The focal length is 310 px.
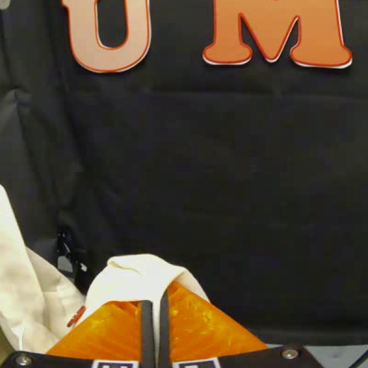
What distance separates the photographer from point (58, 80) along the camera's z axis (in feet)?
2.878

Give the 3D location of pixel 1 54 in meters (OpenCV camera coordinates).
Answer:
(-0.622, -0.488, 0.785)

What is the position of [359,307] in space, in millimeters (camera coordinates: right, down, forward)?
(659, 544, 877)

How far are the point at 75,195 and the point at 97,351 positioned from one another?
1037mm

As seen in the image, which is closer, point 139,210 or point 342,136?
point 342,136

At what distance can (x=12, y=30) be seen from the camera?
77.6 centimetres

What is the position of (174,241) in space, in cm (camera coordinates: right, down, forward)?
(-2.9, 21.5, 96.9)

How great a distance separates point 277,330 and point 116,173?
94.7 cm

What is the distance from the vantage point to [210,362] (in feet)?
0.250

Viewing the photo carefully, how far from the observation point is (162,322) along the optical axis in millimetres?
108

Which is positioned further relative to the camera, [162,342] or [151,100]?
[151,100]

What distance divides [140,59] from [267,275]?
85.5 cm

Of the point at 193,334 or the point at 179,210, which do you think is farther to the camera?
the point at 179,210

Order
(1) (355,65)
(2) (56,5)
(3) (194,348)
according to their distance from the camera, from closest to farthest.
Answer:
(3) (194,348) → (1) (355,65) → (2) (56,5)

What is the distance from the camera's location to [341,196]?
0.743 m

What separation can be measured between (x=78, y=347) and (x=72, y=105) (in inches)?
36.89

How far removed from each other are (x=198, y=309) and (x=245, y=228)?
0.781 metres

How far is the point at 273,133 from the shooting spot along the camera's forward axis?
0.733 meters

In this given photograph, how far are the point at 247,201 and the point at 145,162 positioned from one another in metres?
0.327

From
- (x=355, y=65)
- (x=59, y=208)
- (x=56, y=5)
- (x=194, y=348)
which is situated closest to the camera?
(x=194, y=348)

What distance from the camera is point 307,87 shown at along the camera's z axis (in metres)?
0.659

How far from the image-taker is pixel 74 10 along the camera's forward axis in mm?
734

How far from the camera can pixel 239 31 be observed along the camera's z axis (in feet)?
2.115
